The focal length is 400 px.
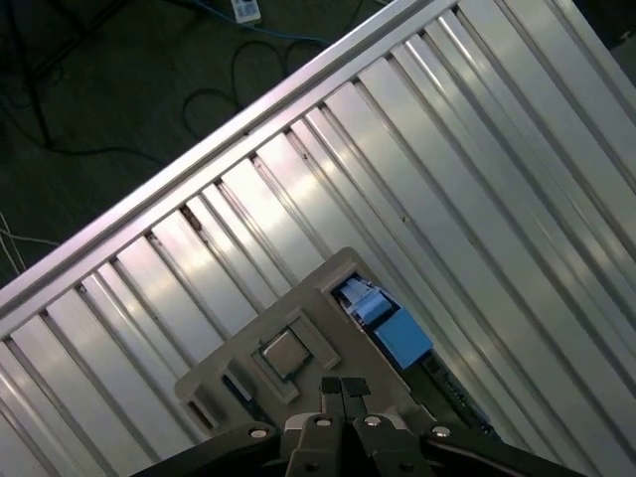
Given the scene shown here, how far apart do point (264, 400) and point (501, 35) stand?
1.339 ft

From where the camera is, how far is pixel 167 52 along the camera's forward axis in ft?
3.85

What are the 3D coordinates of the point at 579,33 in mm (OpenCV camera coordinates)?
(253, -203, 374)

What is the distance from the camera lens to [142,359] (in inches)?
14.12

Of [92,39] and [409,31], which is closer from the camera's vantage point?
[409,31]

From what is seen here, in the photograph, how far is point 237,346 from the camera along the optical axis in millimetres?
353

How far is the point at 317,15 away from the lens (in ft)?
3.94

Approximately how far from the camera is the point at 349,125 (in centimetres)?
36.7

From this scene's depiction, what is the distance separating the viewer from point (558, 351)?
14.66 inches

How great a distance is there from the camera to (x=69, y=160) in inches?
45.93

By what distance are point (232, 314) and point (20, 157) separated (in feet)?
3.89

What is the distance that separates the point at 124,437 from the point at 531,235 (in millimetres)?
422

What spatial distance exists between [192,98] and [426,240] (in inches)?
40.71

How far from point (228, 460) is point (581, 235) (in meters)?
0.40

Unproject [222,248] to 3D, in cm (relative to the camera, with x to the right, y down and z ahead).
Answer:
(-8.7, 0.4, 36.2)

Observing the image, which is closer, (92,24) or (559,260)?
(559,260)

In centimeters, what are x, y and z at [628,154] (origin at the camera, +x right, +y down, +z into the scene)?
(30.0, -8.7, 37.5)

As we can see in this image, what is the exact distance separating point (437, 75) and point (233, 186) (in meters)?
0.22

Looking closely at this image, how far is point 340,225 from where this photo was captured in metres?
0.36

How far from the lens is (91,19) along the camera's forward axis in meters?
1.14

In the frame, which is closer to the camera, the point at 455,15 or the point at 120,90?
the point at 455,15
